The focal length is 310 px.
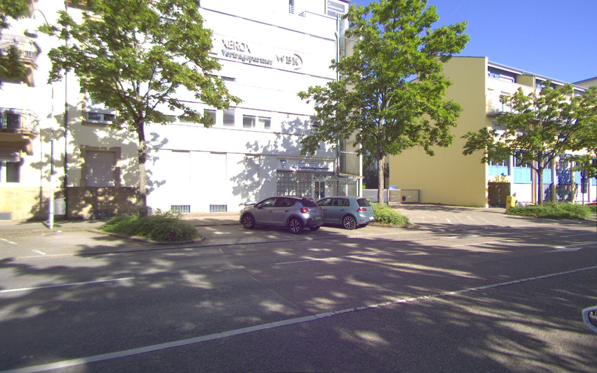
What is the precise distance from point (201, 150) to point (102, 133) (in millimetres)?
5297

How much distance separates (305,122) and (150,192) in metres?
11.2

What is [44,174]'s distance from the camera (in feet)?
51.4

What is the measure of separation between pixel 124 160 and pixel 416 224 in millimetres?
16117

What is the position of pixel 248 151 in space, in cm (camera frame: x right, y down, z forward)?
(-352, -240, 2053)

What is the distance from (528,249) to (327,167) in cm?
1569

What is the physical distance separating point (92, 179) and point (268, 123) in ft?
35.5

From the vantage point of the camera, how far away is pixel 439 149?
116 feet

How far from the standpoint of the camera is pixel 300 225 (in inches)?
485

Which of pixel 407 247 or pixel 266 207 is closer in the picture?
pixel 407 247

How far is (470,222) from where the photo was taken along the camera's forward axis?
1678 centimetres

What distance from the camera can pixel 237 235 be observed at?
11366 millimetres

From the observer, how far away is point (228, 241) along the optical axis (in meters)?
10.2

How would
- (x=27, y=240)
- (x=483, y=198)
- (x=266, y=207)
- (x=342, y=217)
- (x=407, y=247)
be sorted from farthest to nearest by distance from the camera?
(x=483, y=198) > (x=342, y=217) > (x=266, y=207) > (x=27, y=240) > (x=407, y=247)

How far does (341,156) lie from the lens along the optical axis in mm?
26261

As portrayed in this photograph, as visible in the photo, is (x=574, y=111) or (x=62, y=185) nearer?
(x=62, y=185)

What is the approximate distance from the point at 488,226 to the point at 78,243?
1687 centimetres

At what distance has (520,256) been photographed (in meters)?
7.34

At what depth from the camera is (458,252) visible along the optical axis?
807 centimetres

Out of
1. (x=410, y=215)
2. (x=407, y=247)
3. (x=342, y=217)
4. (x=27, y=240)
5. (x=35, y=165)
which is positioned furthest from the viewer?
(x=410, y=215)

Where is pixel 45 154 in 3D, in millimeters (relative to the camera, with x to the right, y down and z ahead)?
(-13088, -1681, 15673)

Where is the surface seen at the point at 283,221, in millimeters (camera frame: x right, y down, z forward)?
(-718, 1288, 12673)

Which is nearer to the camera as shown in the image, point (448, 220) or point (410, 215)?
point (448, 220)
